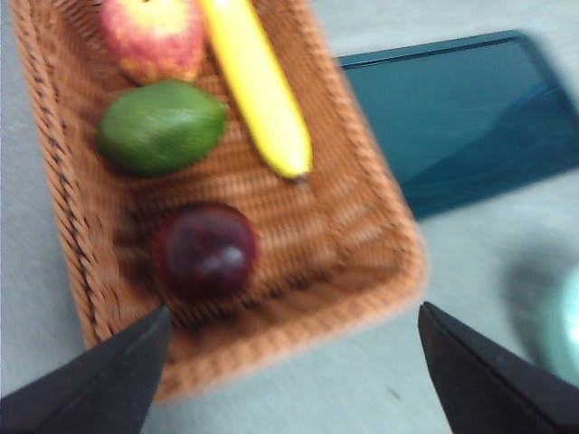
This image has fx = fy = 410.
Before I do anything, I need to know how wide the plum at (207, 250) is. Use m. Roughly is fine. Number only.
0.06
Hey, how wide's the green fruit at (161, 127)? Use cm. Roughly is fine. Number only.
5
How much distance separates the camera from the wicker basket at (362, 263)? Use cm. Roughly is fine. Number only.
28
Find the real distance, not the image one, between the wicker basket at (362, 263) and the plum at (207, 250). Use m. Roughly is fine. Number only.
0.11
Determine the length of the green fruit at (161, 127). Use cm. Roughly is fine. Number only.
8
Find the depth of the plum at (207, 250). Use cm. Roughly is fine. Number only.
23
